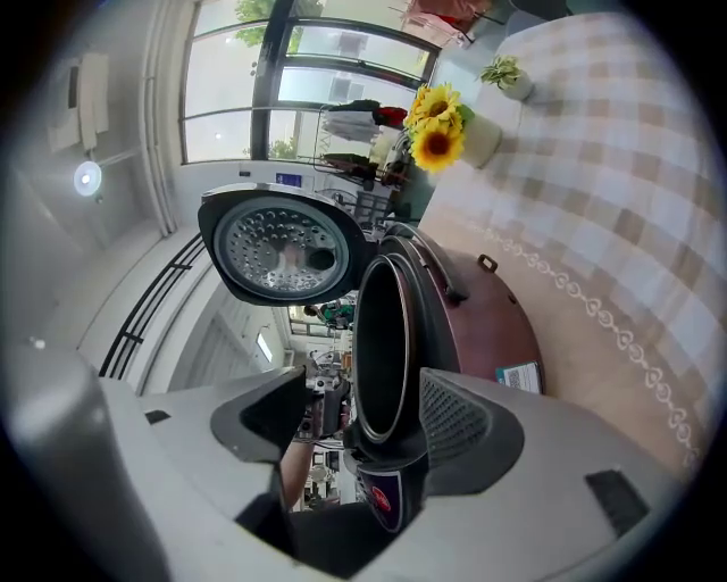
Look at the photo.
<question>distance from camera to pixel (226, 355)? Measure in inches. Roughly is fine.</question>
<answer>90 in</answer>
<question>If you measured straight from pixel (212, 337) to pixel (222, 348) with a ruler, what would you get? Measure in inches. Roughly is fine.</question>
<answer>14 in</answer>
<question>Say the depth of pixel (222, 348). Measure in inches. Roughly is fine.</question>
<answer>85 in</answer>
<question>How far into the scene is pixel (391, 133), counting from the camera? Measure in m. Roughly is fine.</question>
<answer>2.13 m</answer>
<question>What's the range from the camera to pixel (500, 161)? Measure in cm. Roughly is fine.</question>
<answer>21 cm</answer>
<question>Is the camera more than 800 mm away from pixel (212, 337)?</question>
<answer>yes</answer>
